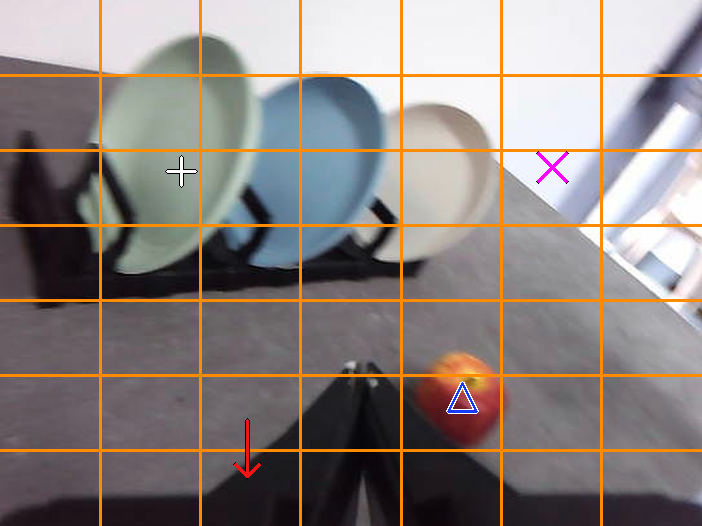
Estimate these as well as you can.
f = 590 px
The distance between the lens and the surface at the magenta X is 60.8 inches.
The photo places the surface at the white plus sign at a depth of 19.4 inches.
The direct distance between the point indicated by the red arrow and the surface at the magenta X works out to 62.4 inches.
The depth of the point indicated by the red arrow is 3.3 inches.
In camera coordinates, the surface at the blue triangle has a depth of 18.0 inches.
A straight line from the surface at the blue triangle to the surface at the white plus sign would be 11.6 inches long.
